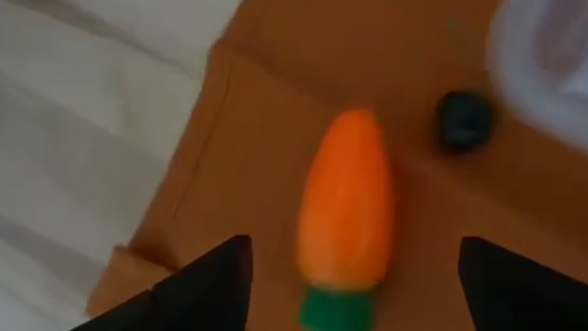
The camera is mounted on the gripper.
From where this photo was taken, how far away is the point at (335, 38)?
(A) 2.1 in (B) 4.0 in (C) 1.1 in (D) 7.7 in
(D)
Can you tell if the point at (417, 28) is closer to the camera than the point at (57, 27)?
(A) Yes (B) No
(A)
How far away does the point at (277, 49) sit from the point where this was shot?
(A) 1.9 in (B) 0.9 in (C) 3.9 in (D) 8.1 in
(D)
